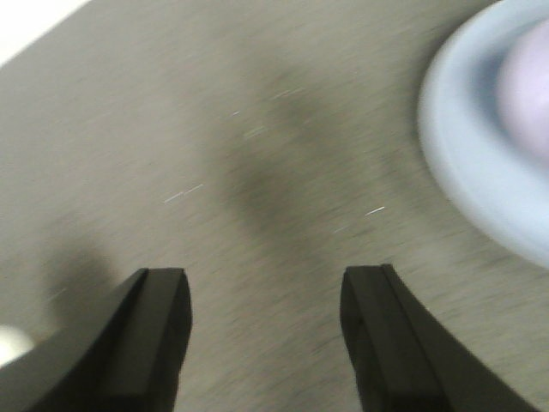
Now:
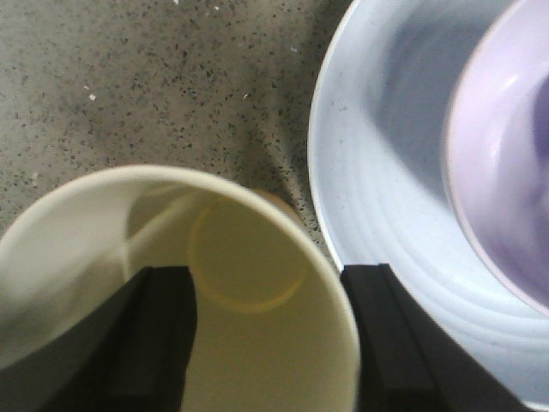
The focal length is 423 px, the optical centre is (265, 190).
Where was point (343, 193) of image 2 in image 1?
[468, 138]
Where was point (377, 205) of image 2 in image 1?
[491, 151]
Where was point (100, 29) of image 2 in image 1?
[323, 49]
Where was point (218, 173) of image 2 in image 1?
[381, 129]
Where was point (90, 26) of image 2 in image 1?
[318, 47]
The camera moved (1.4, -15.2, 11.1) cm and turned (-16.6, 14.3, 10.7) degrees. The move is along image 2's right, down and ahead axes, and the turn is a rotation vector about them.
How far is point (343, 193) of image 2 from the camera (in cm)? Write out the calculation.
Same point in image 1: (468, 138)
Lens distortion: small
Without the rotation = (468, 138) rotated by (16.6, -14.3, -10.7) degrees = (337, -13)
Shift in y = -13 - 193 = -206 px
Pixels from centre = -13 - 190 = -203 px
Depth = (focal length * move down - pixels from centre * move ahead) / shift = (423 * (-15.2) - (-203) * 11.1) / (-206) = (-6429.6 - (-2253.3)) / (-206) = -4176.3 / (-206) = 20.3 cm
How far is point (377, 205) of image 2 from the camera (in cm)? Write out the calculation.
Same point in image 1: (491, 151)
Lens distortion: small
Without the rotation = (491, 151) rotated by (16.6, -14.3, -10.7) degrees = (359, -2)
Shift in y = -2 - 205 = -207 px
Pixels from centre = -2 - 190 = -192 px
Depth = (focal length * move down - pixels from centre * move ahead) / shift = (423 * (-15.2) - (-192) * 11.1) / (-207) = (-6429.6 - (-2131.2)) / (-207) = -4298.4 / (-207) = 20.8 cm
